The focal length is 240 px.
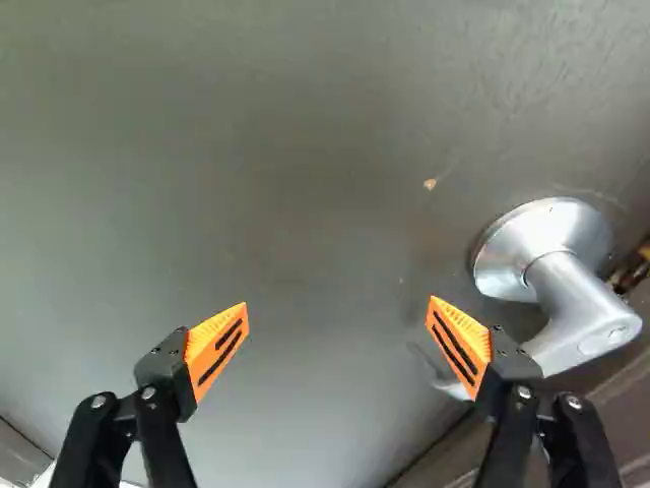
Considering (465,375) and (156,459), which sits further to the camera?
(465,375)

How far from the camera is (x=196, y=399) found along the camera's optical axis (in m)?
0.123

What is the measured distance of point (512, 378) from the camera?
111mm

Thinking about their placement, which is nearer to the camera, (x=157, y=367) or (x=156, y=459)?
(x=156, y=459)

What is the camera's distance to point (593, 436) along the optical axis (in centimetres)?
8.6

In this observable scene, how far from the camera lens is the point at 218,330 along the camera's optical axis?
145mm

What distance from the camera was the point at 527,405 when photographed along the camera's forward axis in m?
0.099

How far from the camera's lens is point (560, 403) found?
0.103 metres

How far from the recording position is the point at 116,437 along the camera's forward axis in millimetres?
99

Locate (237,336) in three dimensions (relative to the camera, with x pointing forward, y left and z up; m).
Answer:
(0.172, 0.069, -0.058)

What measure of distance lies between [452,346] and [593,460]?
75mm

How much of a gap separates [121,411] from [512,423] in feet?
0.527

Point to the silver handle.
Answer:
(581, 315)

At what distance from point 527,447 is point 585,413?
0.034 meters

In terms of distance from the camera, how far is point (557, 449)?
0.099 m

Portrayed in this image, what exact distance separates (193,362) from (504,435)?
0.138 metres

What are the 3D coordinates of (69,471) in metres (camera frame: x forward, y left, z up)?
(0.073, 0.087, -0.071)

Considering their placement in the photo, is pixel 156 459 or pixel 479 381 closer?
pixel 156 459
